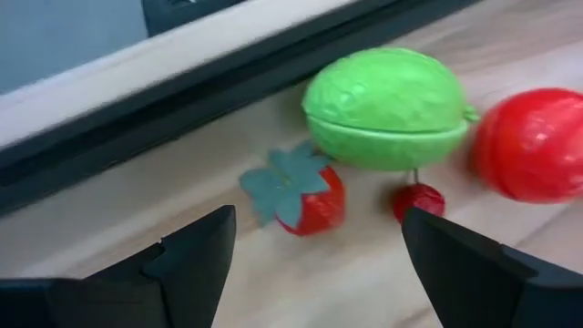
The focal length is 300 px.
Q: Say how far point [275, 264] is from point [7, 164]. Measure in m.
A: Approx. 0.113 metres
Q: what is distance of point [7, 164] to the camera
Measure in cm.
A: Approx. 10.6 centimetres
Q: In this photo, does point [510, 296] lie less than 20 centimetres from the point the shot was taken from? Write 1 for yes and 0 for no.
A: 1
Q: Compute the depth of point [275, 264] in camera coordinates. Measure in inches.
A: Approx. 5.6 inches
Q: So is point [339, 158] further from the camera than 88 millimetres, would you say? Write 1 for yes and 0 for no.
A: 1
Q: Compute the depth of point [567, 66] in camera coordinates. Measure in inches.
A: Approx. 6.8 inches
